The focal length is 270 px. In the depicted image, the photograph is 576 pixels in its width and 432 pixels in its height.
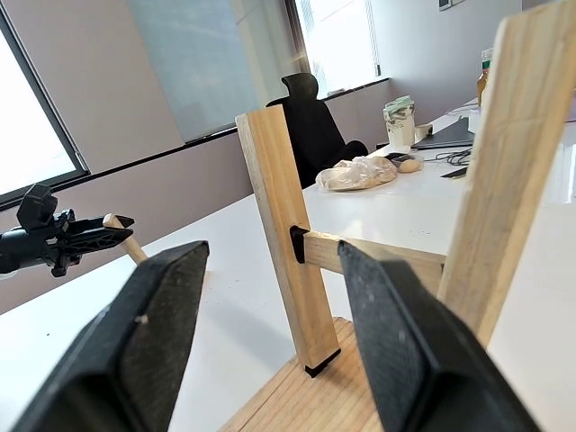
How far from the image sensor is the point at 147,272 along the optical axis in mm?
74

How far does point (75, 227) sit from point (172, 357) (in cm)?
36.3

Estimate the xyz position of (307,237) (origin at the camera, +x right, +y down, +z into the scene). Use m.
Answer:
(0.018, 0.004, 0.198)

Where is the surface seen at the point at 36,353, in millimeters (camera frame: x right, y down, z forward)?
(-375, 186, 412)

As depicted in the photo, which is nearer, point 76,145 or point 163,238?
point 163,238

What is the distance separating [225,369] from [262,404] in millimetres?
83

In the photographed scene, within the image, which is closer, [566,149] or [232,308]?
[232,308]

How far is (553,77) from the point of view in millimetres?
75

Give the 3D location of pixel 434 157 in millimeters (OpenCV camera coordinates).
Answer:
(393, -191, 706)

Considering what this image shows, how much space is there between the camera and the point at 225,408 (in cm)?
24.4

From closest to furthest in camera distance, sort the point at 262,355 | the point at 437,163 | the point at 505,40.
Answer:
the point at 505,40 → the point at 262,355 → the point at 437,163

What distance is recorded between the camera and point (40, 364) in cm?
38.1

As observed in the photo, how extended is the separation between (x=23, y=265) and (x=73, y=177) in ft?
3.70

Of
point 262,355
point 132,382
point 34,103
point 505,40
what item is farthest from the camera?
point 34,103

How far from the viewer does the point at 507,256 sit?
0.324 feet

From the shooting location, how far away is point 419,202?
19.83 inches

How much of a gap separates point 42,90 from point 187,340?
1.56m

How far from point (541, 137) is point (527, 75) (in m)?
0.02

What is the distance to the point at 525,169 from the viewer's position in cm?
8.6

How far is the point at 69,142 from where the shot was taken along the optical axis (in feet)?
4.01

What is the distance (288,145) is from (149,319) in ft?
0.56

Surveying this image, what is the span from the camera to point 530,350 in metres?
0.21

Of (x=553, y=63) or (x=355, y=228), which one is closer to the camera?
(x=553, y=63)
